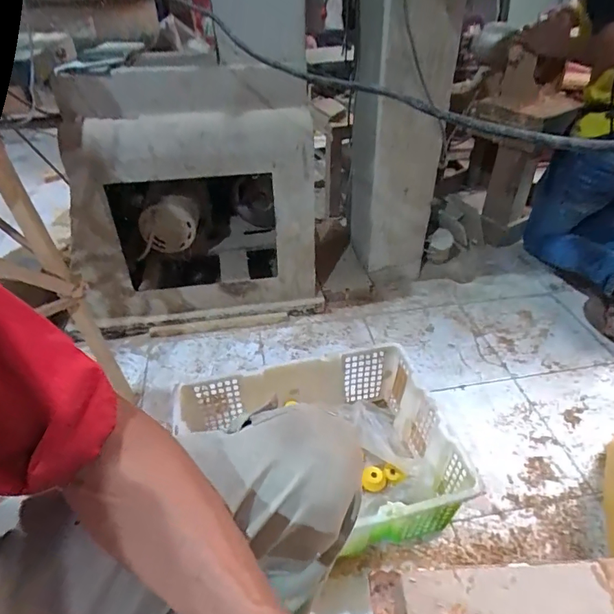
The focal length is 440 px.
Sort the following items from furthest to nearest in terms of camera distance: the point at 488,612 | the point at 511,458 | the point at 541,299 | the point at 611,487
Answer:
the point at 541,299 > the point at 511,458 > the point at 611,487 > the point at 488,612

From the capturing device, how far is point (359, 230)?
1448 millimetres

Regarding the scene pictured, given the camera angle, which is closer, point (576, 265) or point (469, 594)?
point (469, 594)

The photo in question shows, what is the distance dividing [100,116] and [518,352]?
1.175 m

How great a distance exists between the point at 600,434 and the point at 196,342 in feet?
3.267

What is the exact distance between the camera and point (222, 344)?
3.953 feet

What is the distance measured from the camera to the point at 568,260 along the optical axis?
140.1cm

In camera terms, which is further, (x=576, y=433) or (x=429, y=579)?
(x=576, y=433)

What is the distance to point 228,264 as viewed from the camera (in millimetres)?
1288

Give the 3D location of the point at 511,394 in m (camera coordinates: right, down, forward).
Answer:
(0.482, 0.207, 1.032)

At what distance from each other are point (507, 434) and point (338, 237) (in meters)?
0.804

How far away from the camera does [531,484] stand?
865mm

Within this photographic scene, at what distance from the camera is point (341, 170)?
1.815 meters

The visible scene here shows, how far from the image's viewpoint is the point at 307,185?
3.698ft

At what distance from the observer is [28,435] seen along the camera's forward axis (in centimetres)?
26.0

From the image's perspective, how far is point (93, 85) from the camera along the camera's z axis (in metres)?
0.995

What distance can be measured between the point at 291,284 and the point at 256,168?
0.353 meters

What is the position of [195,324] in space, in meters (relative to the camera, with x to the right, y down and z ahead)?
(-0.313, 0.050, 1.229)

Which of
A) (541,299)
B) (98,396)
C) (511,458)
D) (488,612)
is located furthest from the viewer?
(541,299)

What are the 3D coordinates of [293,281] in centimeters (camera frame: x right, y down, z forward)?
(-4.0, -7.4, 126.6)

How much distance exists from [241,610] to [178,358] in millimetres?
1000

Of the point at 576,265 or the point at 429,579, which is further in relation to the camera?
the point at 576,265

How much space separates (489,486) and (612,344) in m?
0.601
